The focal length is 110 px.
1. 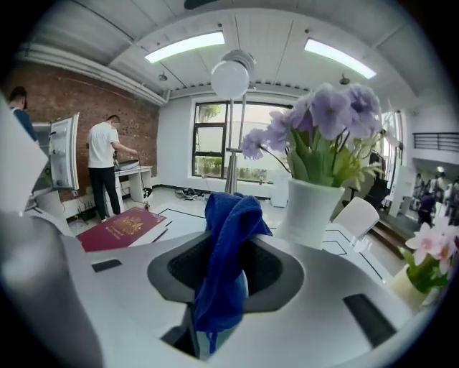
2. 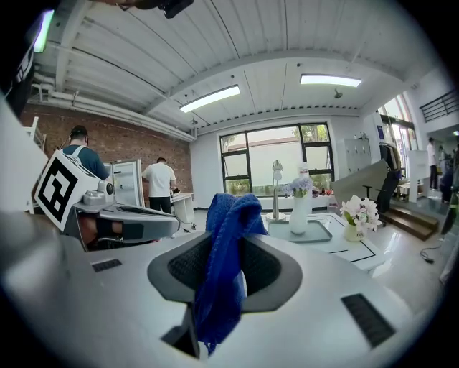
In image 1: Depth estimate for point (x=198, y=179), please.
Approximately 2.87 m

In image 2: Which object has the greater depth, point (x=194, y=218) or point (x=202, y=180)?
Point (x=202, y=180)

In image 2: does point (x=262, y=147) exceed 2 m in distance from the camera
Yes

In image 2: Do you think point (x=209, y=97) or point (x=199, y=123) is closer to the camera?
Point (x=209, y=97)

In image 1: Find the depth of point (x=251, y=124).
Approximately 2.68 m

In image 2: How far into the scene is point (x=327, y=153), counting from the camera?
Approximately 2.56 m

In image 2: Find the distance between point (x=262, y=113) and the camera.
Approximately 2.75 m

